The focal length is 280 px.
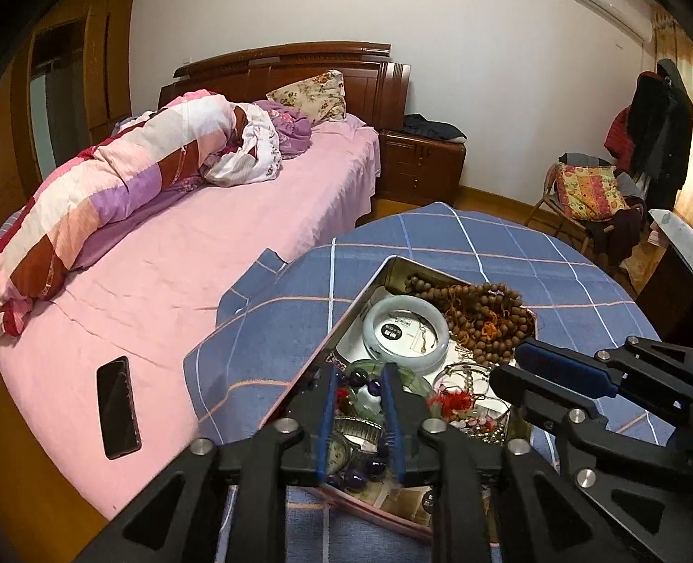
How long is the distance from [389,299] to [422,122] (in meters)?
1.81

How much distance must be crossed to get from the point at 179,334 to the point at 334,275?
0.954 feet

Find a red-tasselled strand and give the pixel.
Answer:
(450, 402)

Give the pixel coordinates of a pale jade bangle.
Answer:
(404, 333)

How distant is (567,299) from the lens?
0.29m

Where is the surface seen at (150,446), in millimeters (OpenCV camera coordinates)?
(-257, 206, 252)

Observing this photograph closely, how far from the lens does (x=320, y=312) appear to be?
0.811 feet

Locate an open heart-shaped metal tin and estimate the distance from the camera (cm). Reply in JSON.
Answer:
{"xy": [357, 306], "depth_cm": 21.2}

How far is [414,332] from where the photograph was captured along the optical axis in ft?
0.79

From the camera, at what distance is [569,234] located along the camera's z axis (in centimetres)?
122.4

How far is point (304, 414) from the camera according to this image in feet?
0.28

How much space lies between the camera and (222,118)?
77.7cm

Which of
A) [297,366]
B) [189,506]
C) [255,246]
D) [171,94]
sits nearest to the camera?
[189,506]

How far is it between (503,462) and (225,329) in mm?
278

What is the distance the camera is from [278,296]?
263mm

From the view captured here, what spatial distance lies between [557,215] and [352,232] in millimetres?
1927

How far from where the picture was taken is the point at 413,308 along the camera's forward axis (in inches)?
9.63

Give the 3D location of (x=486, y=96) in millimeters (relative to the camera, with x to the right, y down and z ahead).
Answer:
(949, -1310, 1471)

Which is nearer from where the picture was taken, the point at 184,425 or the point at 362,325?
the point at 362,325

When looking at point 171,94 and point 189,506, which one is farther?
point 171,94
